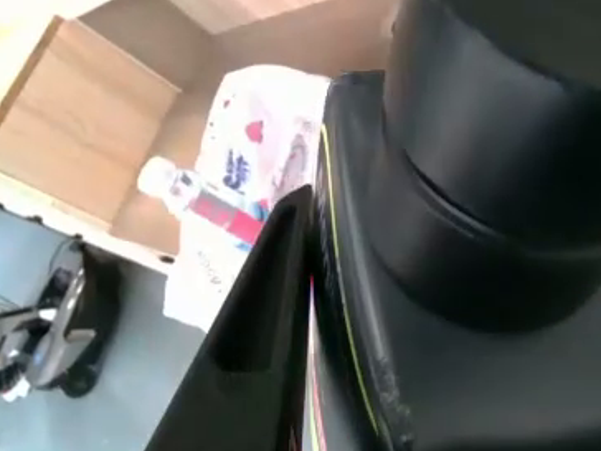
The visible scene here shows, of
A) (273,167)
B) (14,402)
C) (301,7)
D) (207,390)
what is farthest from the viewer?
(14,402)

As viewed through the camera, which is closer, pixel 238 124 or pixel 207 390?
pixel 207 390

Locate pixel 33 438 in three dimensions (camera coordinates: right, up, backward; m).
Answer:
(-1.185, -0.958, -2.560)

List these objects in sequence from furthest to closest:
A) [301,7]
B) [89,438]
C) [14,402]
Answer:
[14,402], [89,438], [301,7]

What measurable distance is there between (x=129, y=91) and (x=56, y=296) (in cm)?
169.4

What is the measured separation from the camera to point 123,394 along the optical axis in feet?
7.27

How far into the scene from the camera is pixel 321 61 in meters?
0.83

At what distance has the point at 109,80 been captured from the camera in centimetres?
107.8

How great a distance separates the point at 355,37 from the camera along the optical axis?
2.628ft

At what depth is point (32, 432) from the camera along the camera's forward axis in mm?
2597

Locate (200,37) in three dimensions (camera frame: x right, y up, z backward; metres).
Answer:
(-0.200, 0.387, -1.143)

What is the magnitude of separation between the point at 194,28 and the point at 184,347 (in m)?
1.28

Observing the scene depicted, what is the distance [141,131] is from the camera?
3.680 ft

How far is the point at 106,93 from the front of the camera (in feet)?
3.54

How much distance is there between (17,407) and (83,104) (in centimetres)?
230.6

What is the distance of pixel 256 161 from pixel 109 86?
47.9 centimetres

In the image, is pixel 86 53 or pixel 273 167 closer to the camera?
pixel 273 167

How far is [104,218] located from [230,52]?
0.41 metres

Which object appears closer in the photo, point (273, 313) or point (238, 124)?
point (273, 313)

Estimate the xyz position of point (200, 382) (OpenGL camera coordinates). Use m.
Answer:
(-0.014, -0.022, -0.077)

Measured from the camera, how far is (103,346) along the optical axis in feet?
8.09

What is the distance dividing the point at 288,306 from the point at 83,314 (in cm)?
246.1

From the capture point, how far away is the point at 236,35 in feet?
3.63
